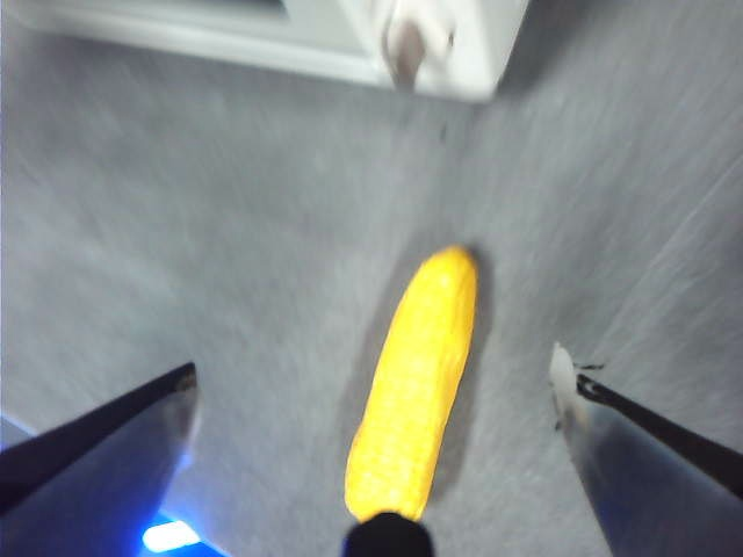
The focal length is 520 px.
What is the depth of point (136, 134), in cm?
36.3
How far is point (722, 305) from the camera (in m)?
0.24
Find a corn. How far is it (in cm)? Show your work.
Position in the image: (418, 384)
Edge pixels: (378, 511), (452, 248)
Apparent size = √((452 - 378)² + (511 - 248)²) = 273 px
Real size ≈ 12.9 cm
Distance = focal length × real size / apparent size = 520 × 12.9 / 273 = 24.6 cm
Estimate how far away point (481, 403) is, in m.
0.26
